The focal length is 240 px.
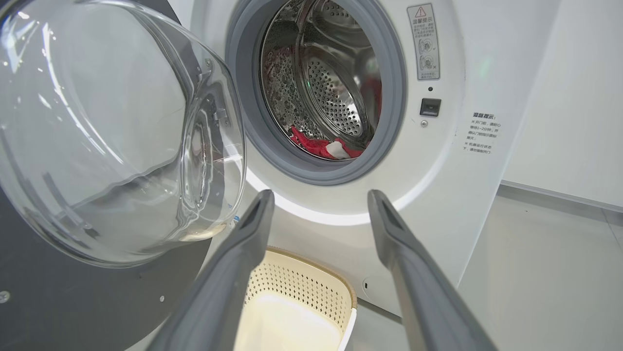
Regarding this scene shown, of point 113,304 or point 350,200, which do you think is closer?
point 113,304

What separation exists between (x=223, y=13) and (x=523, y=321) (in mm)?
810

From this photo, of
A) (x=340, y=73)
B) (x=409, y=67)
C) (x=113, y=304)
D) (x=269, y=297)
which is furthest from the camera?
(x=340, y=73)

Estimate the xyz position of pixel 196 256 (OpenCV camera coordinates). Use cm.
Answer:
(-16.9, 9.3, 34.8)

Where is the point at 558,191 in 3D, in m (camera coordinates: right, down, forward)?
(0.784, -0.003, 0.715)

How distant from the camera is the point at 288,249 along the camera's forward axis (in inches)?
22.33

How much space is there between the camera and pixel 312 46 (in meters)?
0.685

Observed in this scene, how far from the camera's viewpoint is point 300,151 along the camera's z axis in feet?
1.605

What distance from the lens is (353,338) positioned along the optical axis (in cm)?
48.5

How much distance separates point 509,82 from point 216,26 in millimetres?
413

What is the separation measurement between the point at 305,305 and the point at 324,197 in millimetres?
259

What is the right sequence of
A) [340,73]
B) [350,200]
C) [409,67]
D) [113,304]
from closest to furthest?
1. [113,304]
2. [409,67]
3. [350,200]
4. [340,73]

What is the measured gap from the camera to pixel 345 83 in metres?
0.695

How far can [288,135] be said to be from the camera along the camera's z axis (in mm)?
514

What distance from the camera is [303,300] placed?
0.528 m

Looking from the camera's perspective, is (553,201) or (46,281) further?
(553,201)

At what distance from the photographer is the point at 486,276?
0.577 metres

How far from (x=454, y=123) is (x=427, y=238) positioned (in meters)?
0.174

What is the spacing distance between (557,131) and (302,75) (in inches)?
29.91

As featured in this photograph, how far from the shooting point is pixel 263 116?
501mm

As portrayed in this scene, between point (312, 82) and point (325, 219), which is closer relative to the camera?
point (325, 219)

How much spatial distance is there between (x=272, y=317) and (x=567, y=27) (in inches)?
39.02

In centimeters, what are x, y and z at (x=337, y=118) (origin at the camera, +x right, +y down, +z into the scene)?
(8.3, -23.3, 74.2)
